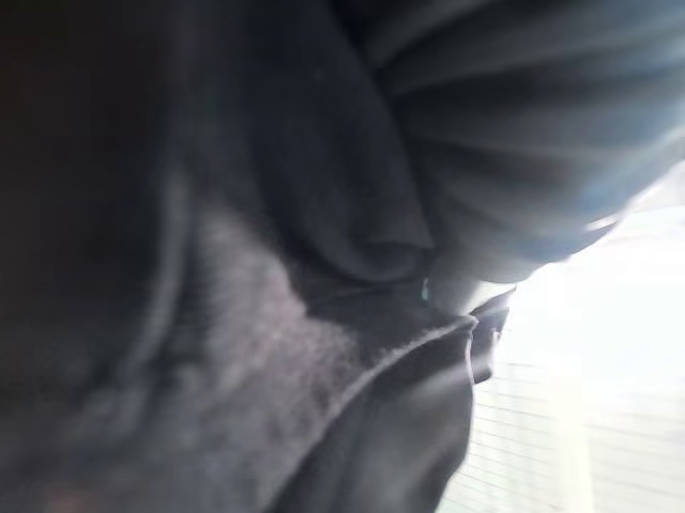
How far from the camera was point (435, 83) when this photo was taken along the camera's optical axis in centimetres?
6.4

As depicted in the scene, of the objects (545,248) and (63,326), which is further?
(545,248)

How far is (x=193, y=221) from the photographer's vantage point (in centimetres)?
6.7

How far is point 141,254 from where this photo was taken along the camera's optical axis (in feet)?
0.205

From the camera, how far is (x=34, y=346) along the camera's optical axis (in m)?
0.052

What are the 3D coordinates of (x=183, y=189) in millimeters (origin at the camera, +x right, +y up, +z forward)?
(-33, 17, 66)

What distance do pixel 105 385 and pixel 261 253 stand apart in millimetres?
36

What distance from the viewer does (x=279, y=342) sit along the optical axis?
72mm

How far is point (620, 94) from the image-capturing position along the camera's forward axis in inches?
2.15

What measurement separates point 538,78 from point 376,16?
3.3cm

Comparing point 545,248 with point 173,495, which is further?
point 545,248

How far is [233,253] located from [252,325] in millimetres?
16

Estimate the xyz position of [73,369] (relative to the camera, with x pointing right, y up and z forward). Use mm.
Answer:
(-44, -15, 54)

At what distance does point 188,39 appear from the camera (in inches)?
2.37

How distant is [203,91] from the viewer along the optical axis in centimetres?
6.4

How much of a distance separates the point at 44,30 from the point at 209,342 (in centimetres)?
5.7

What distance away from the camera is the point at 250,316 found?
7.1cm

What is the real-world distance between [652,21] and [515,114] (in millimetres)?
64

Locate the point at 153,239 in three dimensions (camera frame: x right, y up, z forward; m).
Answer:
(-0.037, 0.007, 0.063)

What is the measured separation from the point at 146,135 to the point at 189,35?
19mm
